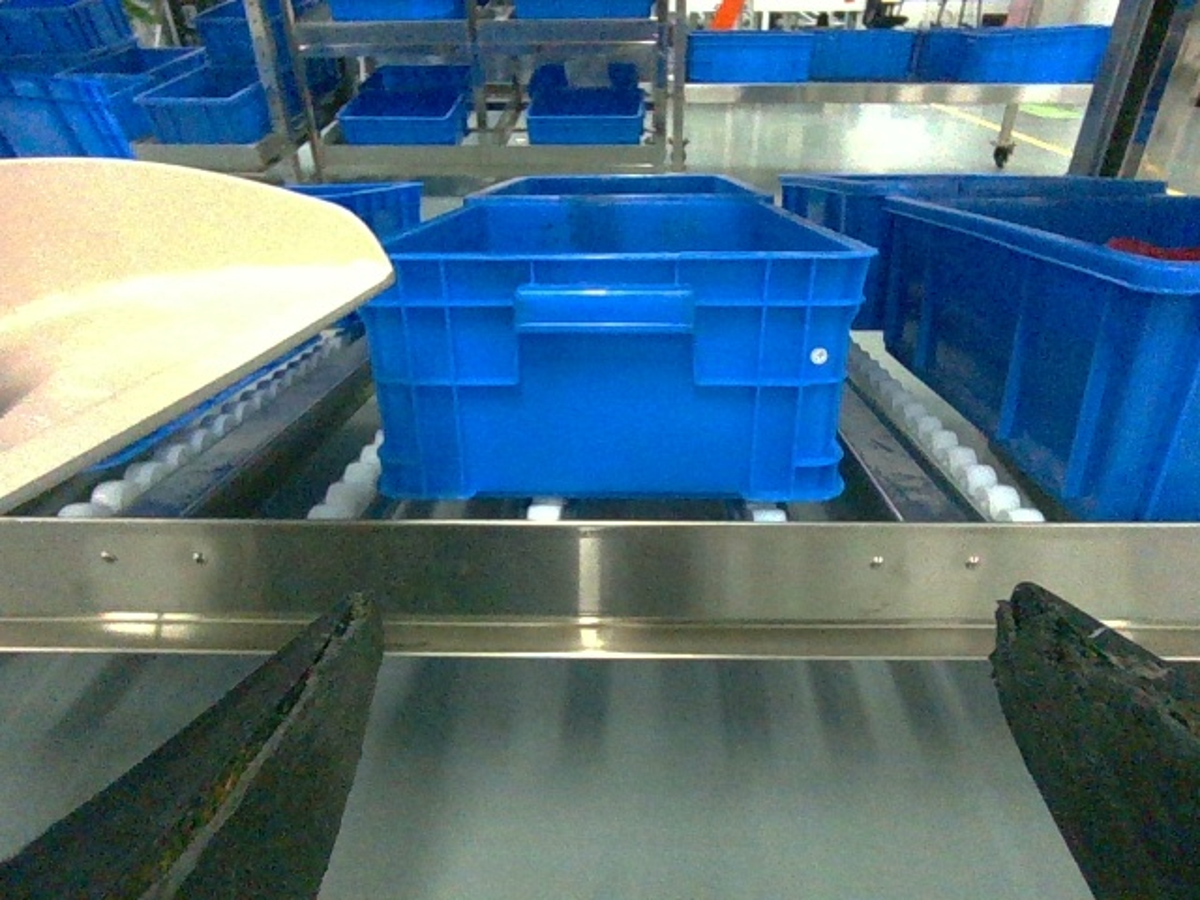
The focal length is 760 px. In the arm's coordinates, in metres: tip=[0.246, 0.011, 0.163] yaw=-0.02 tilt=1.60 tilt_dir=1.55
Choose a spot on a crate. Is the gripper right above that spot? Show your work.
Crate: at (619, 359)
Where the gripper would land: below the picture
Offset right in the picture ≈ -0.010 m
Offset up in the picture ≈ 0.367 m
Picture right, in the arm's axes = (cos(yaw), sin(yaw)) = (cos(-0.02), sin(-0.02)) = (1.000, -0.020)
Picture up, in the arm's axes = (-sin(yaw), cos(yaw)) = (0.020, 1.000)
Move = offset right × picture right + offset up × picture up = -0.010 × (1.000, -0.020) + 0.367 × (0.020, 1.000) = (-0.003, 0.367) m
New position = tip + move = (0.246, 0.011) + (-0.003, 0.367) = (0.243, 0.378) m
Length of the move = √((-0.003)² + 0.367²) = 0.367 m
Lined up (within 0.02 m)? 0.367 ≥ 0.02, so no
